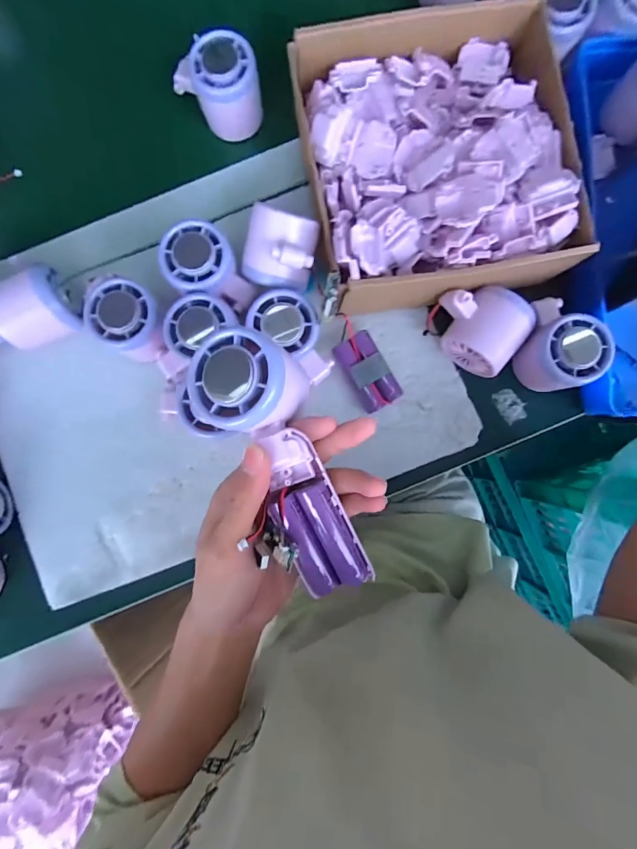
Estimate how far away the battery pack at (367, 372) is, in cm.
33.9
